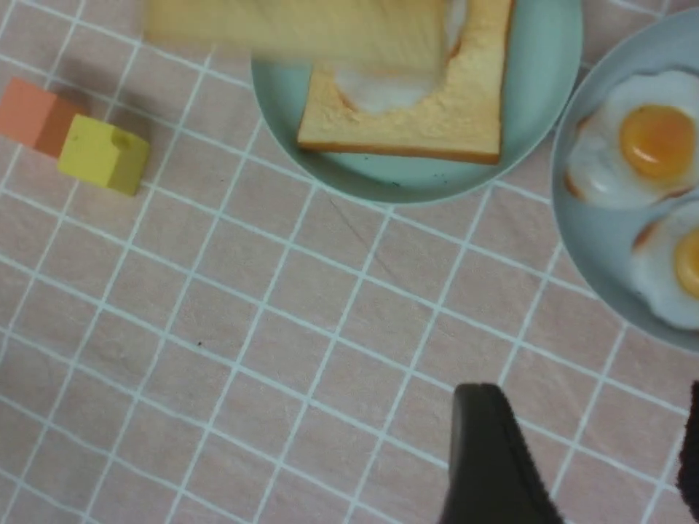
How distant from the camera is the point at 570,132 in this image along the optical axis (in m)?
0.377

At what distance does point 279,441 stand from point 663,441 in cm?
21.4

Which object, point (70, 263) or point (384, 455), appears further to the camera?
point (70, 263)

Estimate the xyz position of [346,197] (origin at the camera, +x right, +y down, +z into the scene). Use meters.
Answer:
(-0.002, -0.039, 0.402)

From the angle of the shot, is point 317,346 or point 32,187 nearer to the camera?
point 317,346

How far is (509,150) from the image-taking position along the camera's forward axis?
0.383 m

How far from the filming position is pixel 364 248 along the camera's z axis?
0.398 metres

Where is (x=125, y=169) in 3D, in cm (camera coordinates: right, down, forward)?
(-13.6, -5.7, 40.1)

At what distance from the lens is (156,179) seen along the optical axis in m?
0.422

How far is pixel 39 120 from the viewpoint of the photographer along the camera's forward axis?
1.302 ft

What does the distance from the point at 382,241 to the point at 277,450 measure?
140 millimetres

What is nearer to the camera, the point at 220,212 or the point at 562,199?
the point at 562,199

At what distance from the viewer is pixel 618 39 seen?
39.0 cm

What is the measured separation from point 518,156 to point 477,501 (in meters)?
0.312

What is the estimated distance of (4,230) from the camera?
0.434m

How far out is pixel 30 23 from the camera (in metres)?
0.446

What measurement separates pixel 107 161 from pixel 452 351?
0.760 ft

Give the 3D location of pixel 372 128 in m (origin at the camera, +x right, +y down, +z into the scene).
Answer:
(0.013, -0.076, 0.375)

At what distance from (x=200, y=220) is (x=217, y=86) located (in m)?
0.087

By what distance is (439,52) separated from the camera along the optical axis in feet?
0.757

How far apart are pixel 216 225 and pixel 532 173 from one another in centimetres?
19.3
